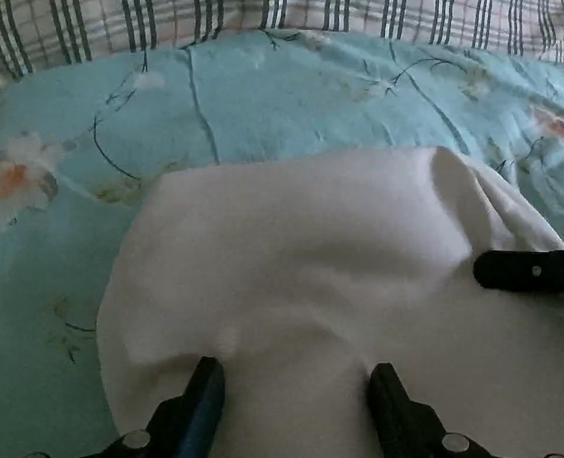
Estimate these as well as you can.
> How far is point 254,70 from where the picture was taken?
About 34.7 cm.
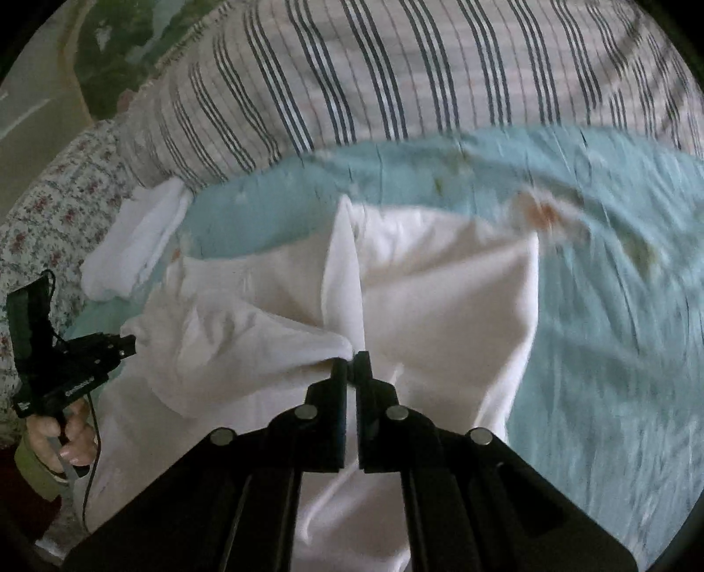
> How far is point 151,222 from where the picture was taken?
About 48.3 cm.
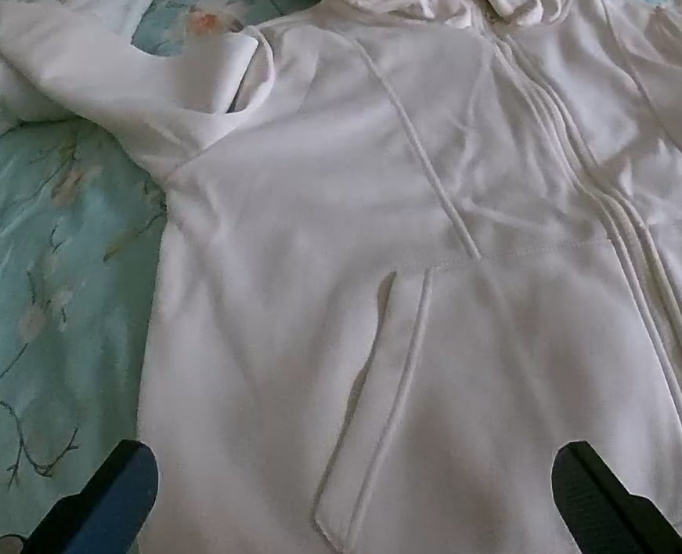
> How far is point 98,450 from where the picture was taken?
About 21.7 cm.
